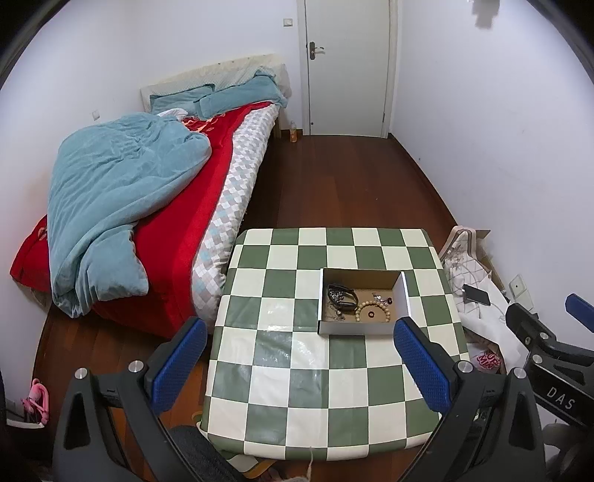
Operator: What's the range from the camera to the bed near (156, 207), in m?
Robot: 0.617
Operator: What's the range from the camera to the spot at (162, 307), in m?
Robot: 0.540
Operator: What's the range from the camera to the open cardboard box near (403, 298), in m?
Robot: 0.419
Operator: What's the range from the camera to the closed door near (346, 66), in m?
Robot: 1.567
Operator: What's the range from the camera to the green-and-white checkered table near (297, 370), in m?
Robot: 0.391
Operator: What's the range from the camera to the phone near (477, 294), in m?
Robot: 0.703
